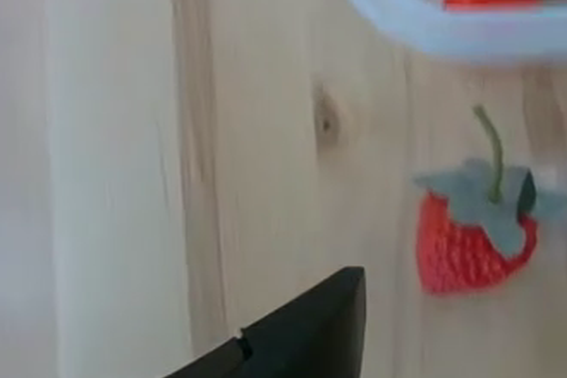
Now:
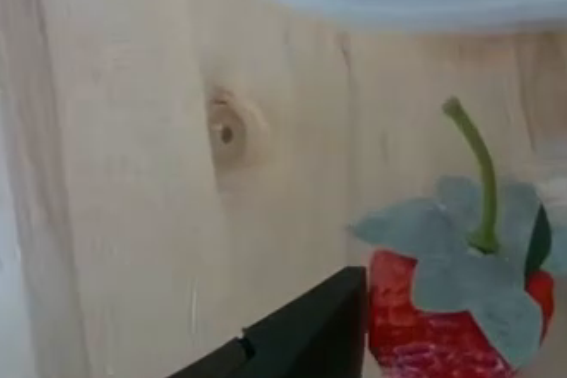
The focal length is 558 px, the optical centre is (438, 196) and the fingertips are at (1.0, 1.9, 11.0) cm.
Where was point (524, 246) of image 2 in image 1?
[521, 202]
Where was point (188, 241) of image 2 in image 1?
[296, 196]
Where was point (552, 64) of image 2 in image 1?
[546, 92]
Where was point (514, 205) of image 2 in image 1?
[512, 172]
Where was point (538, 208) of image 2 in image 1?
[526, 173]
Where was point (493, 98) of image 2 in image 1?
[505, 112]
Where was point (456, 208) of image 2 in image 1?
[476, 177]
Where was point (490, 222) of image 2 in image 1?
[497, 183]
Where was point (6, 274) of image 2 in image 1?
[171, 214]
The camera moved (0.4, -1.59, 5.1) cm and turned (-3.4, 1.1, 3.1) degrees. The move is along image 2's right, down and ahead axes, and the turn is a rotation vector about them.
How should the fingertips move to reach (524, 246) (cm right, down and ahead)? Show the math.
Same point in image 1: (521, 202)
Lens distortion: small
With the camera's turn undone = (521, 202) rotated by (3.4, -1.1, -3.1) degrees = (509, 165)
Parallax in y = 165 - 246 = -81 px
Pixels from centre = 165 - 196 = -31 px
Depth = (focal length · move down - pixels from centre · move ahead) / parallax = (558 · (-1.59) - (-31) · 5.1) / (-81) = (-887.22 - (-158.1)) / (-81) = -729.12 / (-81) = 9.0 cm
Right of the camera = (x - centre x) · depth / focal length = (524 - 438) · 9.0 / 558 = 1.4 cm
Down from the camera = (y - centre y) · depth / focal length = (246 - 196) · 9.0 / 558 = 0.8 cm
From the fingertips = (right, down, depth) - fingertips = (1.4, 0.8, 9.0) - (1.0, 1.9, 11.0) = (0.4, -1.1, -2.0) cm
Between the fingers? maybe
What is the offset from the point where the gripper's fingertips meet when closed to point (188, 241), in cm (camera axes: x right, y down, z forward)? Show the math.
Same point in image 1: (296, 196)
Lens distortion: small
With the camera's turn undone = (296, 196) rotated by (3.4, -1.1, -3.1) degrees = (284, 171)
Parallax in x = 284 - 188 = 96 px
Pixels from centre = 284 - 438 = -154 px
Depth = (focal length · move right - pixels from centre · move ahead) / parallax = (558 · 0.4 - (-154) · 5.1) / 96 = (223.2 - (-785.4)) / 96 = 1008.6 / 96 = 10.5 cm
Right of the camera = (x - centre x) · depth / focal length = (188 - 438) · 10.5 / 558 = -4.7 cm
Down from the camera = (y - centre y) · depth / focal length = (241 - 196) · 10.5 / 558 = 0.8 cm
From the fingertips = (right, down, depth) - fingertips = (-4.7, 0.8, 10.5) - (1.0, 1.9, 11.0) = (-5.7, -1.1, -0.5) cm
Between the fingers? no
